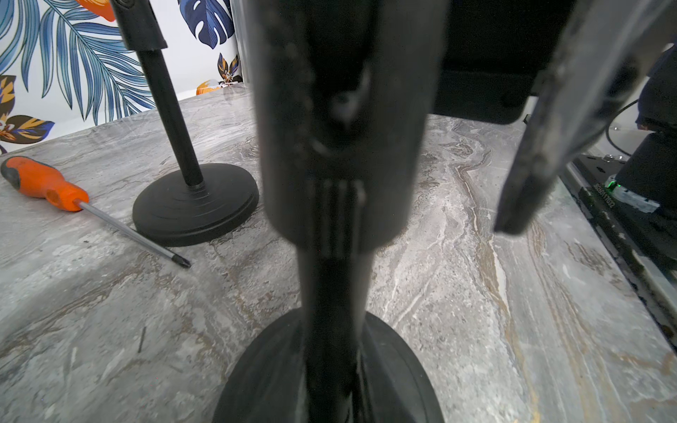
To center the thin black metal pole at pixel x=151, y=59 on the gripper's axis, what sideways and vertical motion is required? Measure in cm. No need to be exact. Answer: 13 centimetres left and 10 centimetres up
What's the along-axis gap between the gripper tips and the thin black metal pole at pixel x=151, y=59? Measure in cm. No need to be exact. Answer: roughly 13 centimetres
